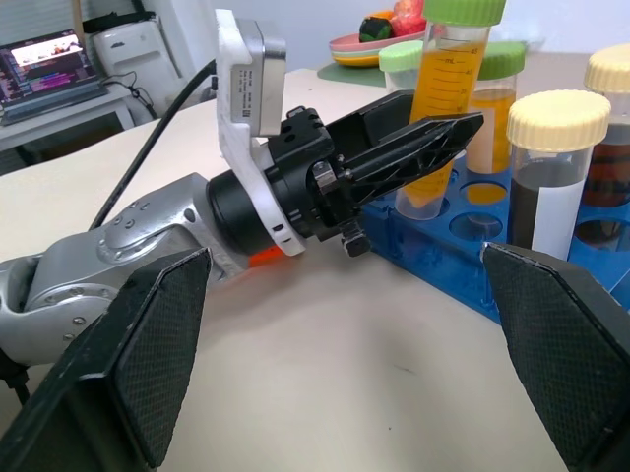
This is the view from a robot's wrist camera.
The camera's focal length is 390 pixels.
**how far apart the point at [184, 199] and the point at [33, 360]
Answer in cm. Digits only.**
10.6

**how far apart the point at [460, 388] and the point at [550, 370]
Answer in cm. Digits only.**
12.4

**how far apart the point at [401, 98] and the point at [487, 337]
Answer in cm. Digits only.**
14.1

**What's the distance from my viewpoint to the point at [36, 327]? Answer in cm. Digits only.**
17.5

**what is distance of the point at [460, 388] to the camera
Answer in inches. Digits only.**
7.2

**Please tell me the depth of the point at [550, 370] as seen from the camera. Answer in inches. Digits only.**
2.8

